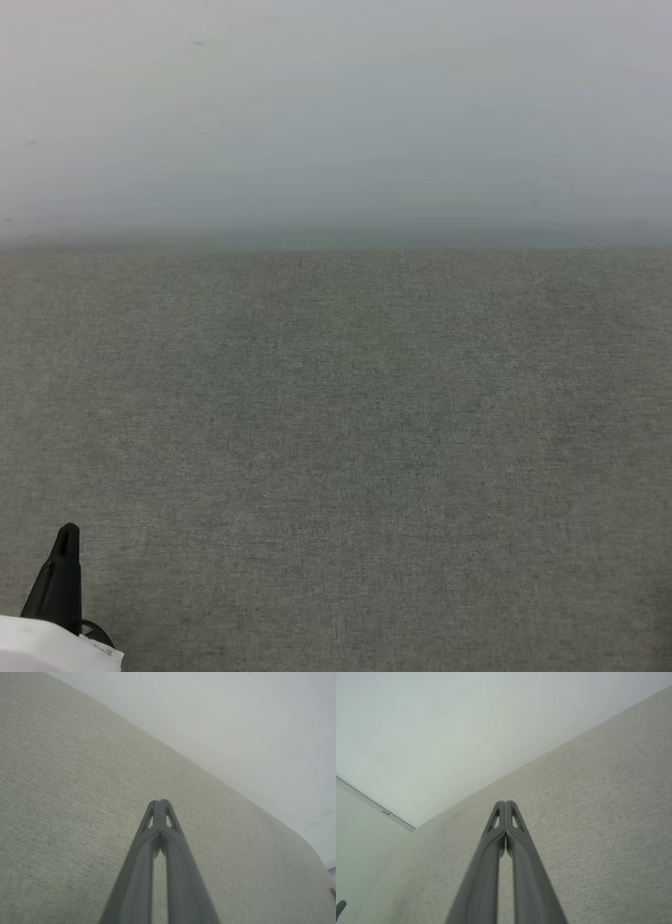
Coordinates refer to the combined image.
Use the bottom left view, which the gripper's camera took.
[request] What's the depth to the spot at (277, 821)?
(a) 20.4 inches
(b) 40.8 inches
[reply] a
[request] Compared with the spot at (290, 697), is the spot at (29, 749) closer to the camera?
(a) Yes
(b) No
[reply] a
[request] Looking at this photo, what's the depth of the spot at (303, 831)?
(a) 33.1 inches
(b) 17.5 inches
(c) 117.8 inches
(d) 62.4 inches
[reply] a
